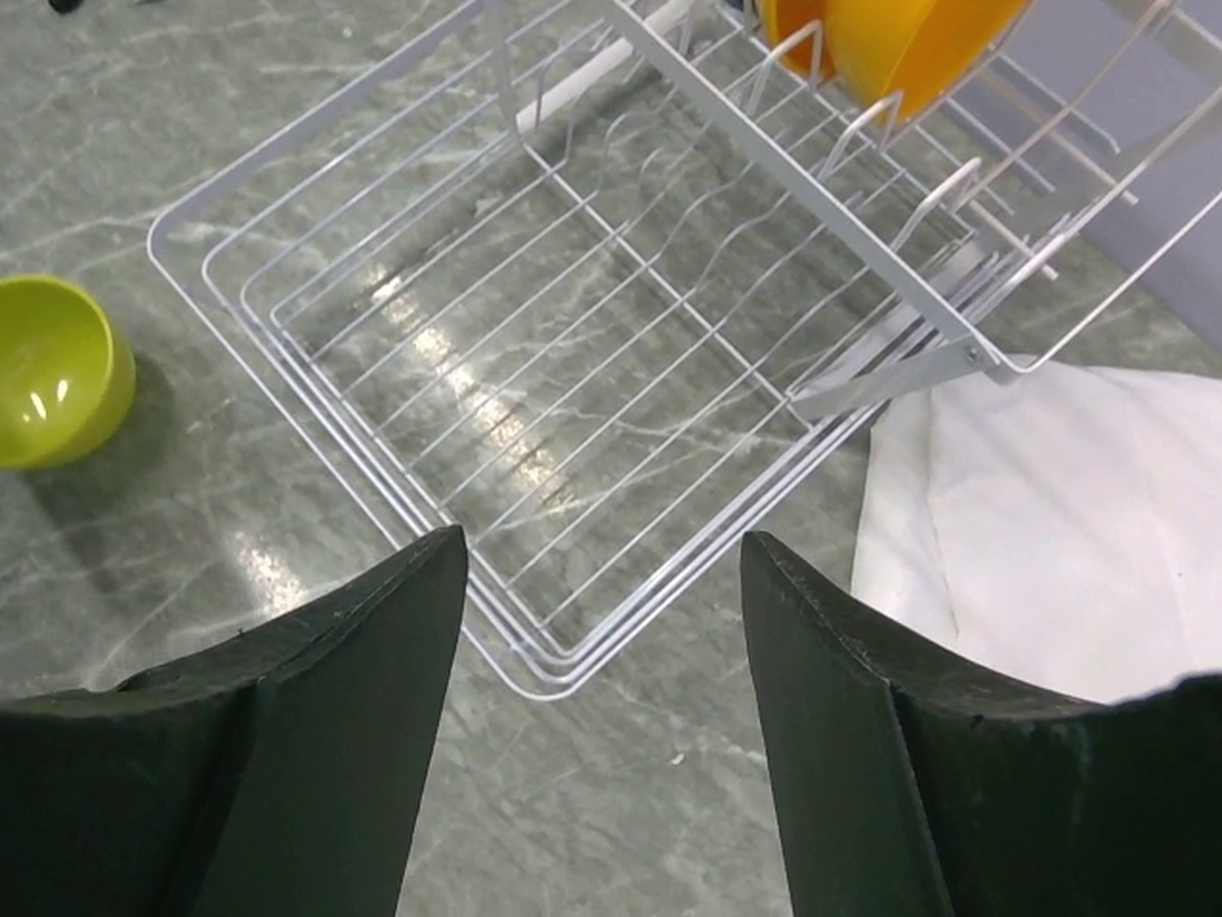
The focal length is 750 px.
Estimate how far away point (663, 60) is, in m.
0.285
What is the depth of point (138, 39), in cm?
53.2
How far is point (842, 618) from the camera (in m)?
0.098
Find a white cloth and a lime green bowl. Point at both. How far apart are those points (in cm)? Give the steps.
White cloth: pixel (1041, 533), depth ~ 42.6 cm
Lime green bowl: pixel (65, 362), depth ~ 44.8 cm
Gap in the image plane ~ 58.4 cm
Depth gap = 44.8 - 42.6 = 2.2 cm
Straight-line distance = sqrt(gap in the image plane**2 + depth gap**2) = sqrt(58.4**2 + 2.2**2) = 58.4 cm
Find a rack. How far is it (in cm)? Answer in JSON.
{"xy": [583, 272], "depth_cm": 48.7}
